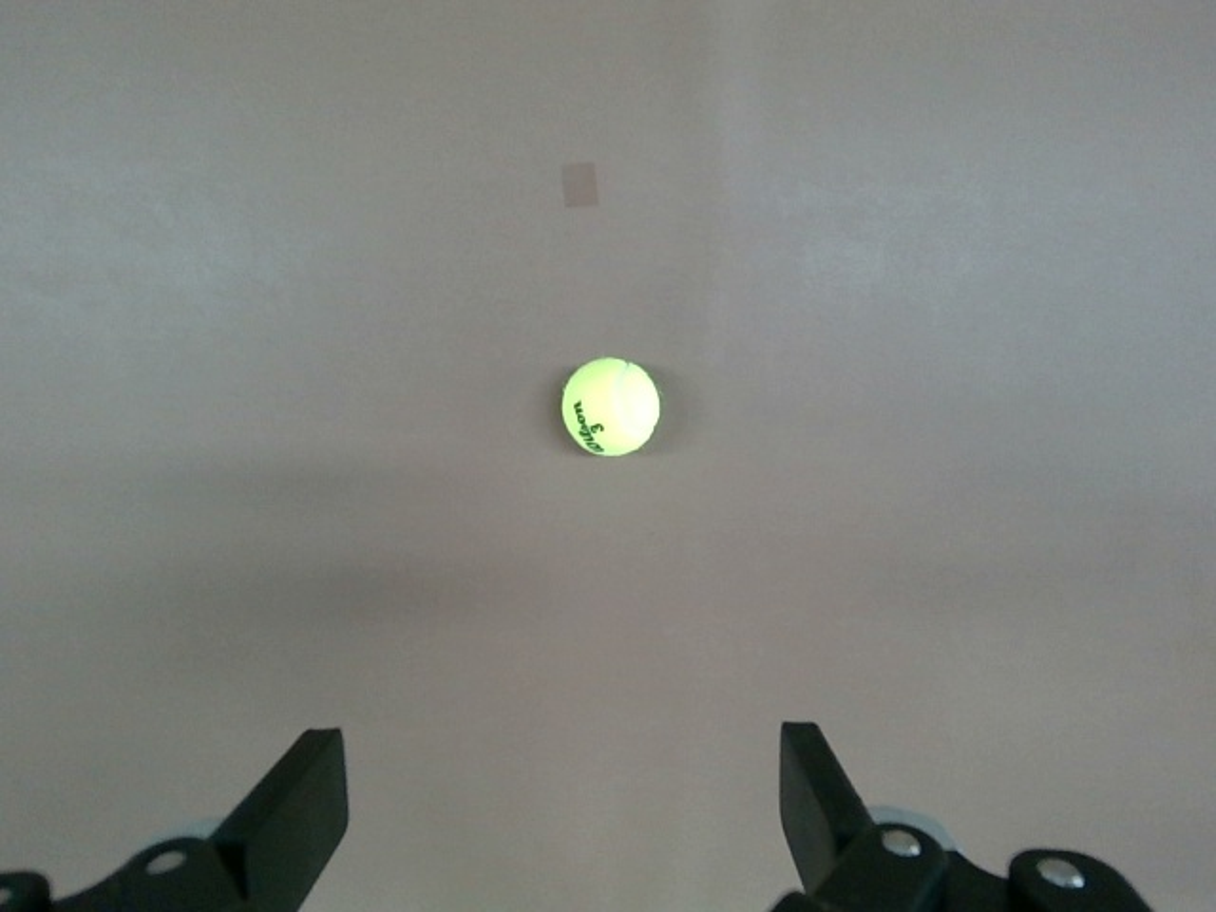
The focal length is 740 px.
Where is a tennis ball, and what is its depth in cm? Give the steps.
Position in the image: (610, 398)
Endpoints: (563, 406), (660, 406)
Size in the image = 660 − 563 = 97 px
Physical size ≈ 6.8 cm
Distance from the camera = focal length × physical size / size in the image = 740 × 6.8 / 97 = 51.9 cm
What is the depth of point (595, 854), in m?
0.621
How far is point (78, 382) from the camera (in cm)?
53.2
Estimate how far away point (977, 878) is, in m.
0.104
